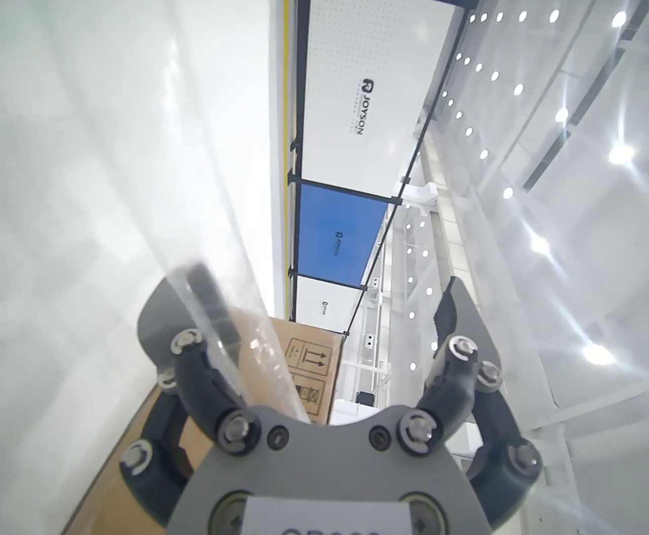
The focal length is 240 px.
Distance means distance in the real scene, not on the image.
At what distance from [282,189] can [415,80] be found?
141.5 centimetres

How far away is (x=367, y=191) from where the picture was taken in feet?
7.923

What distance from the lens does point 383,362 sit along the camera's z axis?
7698mm

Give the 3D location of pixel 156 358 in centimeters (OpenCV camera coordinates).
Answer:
(-5.5, 2.9, 7.4)

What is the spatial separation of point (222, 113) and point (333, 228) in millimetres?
1772

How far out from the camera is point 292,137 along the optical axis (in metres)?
2.271

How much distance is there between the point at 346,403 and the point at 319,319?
376.8 centimetres

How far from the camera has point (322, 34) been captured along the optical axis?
164.0 centimetres

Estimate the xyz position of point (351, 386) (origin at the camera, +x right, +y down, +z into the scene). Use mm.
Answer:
(623, 3652, 7367)

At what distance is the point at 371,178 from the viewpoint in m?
2.317

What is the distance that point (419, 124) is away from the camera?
2.039 meters

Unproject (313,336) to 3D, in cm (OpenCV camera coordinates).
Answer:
(-2.0, 8.1, 28.1)

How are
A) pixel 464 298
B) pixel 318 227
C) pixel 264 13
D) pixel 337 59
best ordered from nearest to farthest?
1. pixel 464 298
2. pixel 264 13
3. pixel 337 59
4. pixel 318 227

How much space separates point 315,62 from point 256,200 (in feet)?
3.739

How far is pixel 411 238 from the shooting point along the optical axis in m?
8.944

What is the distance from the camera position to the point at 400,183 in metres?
2.286

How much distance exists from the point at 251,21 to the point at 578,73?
688.2 centimetres

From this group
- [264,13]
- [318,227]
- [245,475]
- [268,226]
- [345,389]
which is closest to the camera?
[245,475]

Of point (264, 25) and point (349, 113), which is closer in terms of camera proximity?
point (264, 25)

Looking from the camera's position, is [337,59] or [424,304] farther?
[424,304]

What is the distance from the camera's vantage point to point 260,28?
1.329m

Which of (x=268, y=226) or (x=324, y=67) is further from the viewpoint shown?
(x=268, y=226)

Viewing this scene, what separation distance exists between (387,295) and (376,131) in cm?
668.7
